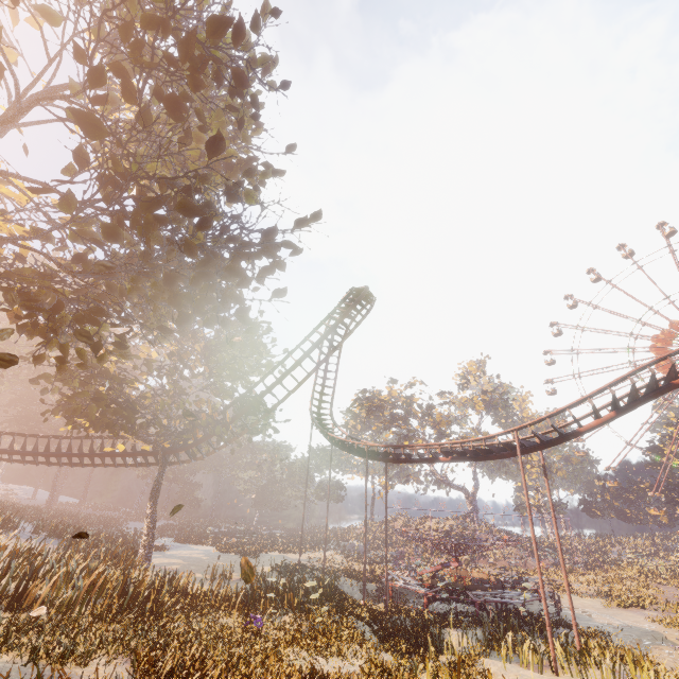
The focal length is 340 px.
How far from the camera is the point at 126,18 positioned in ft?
25.7

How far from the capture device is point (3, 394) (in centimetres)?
5769

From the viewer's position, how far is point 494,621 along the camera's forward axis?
19250 mm

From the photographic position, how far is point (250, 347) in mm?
27875

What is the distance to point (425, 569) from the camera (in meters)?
26.8

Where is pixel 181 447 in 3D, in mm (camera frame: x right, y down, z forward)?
(-10753, 7350, 23172)

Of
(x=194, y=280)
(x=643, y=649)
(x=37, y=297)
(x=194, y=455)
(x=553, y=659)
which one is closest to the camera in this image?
(x=194, y=280)

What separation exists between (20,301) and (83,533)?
24.0 feet

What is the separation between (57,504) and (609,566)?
9808 cm

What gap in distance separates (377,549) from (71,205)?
56.0 metres

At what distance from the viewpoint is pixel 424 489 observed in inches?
2746

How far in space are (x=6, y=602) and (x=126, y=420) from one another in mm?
11618

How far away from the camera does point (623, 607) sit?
25031 millimetres

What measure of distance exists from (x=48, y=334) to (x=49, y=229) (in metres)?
4.73

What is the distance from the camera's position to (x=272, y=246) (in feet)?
28.7

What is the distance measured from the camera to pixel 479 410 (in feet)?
219

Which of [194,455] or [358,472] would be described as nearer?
[194,455]

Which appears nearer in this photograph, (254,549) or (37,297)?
(37,297)

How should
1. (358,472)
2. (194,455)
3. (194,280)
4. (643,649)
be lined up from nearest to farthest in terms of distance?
1. (194,280)
2. (643,649)
3. (194,455)
4. (358,472)

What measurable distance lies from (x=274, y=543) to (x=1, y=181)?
4354 cm

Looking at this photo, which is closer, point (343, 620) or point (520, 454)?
point (343, 620)

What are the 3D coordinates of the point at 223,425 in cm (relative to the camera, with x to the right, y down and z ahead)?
(-779, 580, 2277)

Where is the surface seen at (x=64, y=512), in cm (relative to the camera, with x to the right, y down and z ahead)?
(-3877, 2443, 4781)
